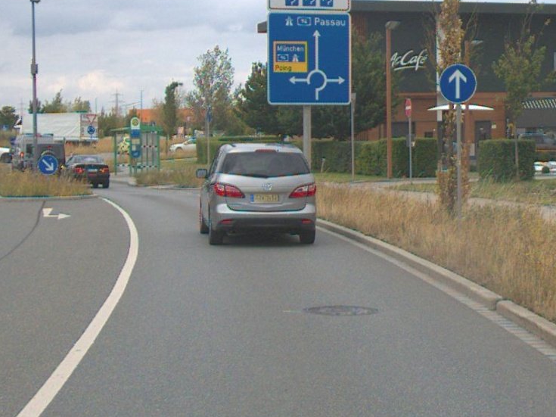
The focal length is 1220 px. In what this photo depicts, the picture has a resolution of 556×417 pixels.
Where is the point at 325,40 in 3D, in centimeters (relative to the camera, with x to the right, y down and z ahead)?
(142, -474, 3597)

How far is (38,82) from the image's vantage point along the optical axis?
44441mm

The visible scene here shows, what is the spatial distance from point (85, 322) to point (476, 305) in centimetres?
383

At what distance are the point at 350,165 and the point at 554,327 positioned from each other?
4575 centimetres

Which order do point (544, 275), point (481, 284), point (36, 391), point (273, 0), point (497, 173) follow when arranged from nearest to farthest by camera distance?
point (36, 391) < point (544, 275) < point (481, 284) < point (273, 0) < point (497, 173)

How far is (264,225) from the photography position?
18988 mm

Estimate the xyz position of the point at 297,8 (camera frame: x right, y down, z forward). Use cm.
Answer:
(58, -559, 3575)

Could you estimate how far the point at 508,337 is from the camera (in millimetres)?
9976

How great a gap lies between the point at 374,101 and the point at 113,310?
4529 centimetres

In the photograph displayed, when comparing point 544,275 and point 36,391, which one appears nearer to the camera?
point 36,391

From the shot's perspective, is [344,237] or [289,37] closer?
[344,237]

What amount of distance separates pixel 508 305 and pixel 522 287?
568 millimetres

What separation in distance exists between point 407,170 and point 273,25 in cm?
1500

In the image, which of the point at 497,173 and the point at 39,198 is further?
the point at 497,173

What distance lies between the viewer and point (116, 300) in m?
12.8

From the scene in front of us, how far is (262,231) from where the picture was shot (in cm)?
1965

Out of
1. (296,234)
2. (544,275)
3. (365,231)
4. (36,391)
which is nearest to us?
(36,391)

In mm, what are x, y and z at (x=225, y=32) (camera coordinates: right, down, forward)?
(-1510, -4887, 35494)

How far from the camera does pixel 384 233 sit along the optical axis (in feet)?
67.1

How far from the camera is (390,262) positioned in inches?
670

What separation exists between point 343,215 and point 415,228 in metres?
7.28

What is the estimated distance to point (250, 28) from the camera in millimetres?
35457

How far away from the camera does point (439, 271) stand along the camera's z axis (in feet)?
48.4
